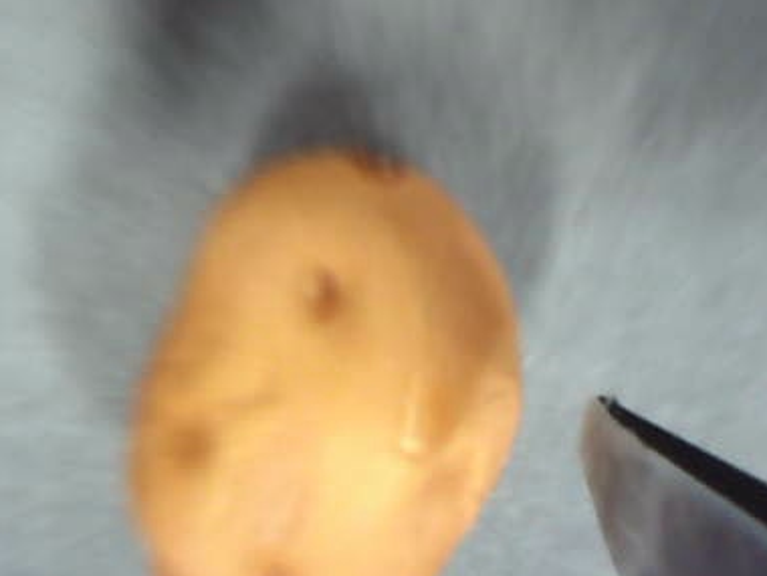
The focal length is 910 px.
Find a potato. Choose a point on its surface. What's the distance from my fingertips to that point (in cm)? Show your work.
Where the fingertips would meet: at (286, 415), depth: about 13.4 cm
Potato: at (323, 403), depth: about 14.7 cm
Ahead = object depth - fingertip depth = 14.7 - 13.4 = 1.3 cm
Right of the fingertips: about 0.6 cm
Down from the fingertips: about 0.1 cm
Distance = sqrt(ahead^2 + right^2 + down^2) = sqrt(1.3^2 + 0.6^2 + 0.1^2) = 1.4 cm
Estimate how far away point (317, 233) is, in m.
0.156
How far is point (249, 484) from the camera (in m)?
0.148
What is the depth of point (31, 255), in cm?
20.0
